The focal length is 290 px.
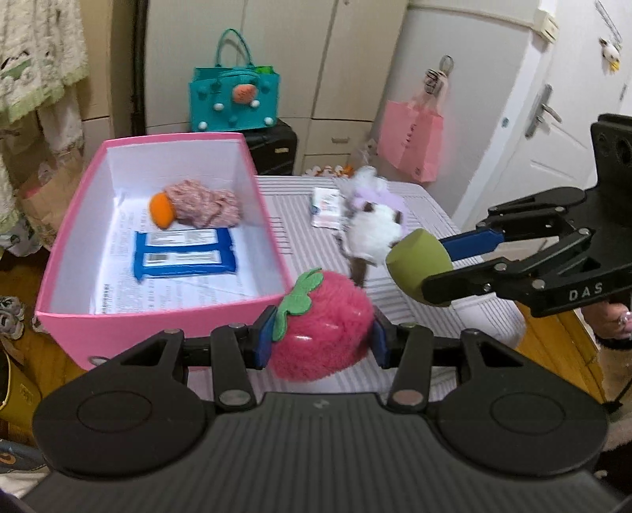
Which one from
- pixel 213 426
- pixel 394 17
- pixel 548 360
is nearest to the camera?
pixel 213 426

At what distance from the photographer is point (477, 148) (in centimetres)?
85.5

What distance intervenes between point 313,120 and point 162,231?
3.401ft

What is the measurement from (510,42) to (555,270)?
0.953 meters

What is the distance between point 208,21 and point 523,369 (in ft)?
3.750

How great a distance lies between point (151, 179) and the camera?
1.247ft

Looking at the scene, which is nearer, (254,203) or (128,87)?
(254,203)

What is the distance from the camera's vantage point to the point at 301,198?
1.615 feet

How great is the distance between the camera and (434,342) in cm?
9.5

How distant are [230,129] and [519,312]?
955mm

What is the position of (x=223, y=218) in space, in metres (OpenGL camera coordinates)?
(-0.129, 0.035, -0.382)

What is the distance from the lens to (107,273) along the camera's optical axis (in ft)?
0.946

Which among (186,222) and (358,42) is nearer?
(186,222)

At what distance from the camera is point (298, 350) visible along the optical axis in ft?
0.429

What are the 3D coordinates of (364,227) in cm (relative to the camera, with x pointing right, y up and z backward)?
(5.9, 2.1, -38.3)

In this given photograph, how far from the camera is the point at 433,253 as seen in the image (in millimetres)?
174

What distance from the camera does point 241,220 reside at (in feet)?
1.258
